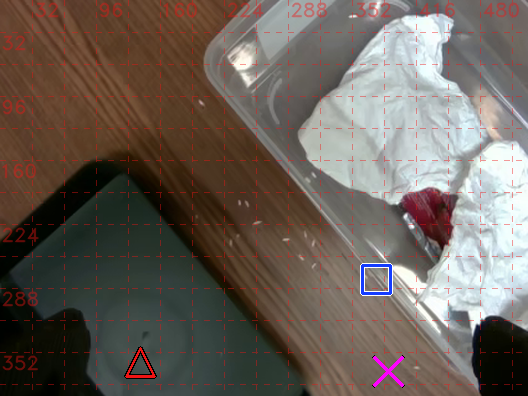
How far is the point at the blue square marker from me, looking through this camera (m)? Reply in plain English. Judging by eye, the point at the blue square marker is 0.338 meters from the camera.
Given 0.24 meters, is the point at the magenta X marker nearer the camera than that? no
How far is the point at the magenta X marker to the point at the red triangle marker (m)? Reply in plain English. The direct distance between the point at the magenta X marker and the point at the red triangle marker works out to 0.215 meters.
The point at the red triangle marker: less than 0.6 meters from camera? yes
